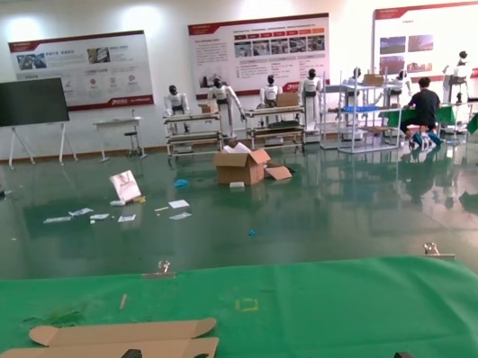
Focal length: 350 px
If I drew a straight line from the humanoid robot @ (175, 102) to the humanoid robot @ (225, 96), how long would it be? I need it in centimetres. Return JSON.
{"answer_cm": 97.0}
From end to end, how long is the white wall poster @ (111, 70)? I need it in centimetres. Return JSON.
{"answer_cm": 241.0}
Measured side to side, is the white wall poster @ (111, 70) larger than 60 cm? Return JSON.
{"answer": true}
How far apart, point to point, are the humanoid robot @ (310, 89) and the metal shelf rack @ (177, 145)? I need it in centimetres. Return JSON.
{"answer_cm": 276.0}
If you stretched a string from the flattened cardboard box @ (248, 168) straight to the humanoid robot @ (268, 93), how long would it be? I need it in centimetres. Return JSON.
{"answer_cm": 319.6}
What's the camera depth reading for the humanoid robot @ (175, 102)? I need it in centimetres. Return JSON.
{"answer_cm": 684.7}
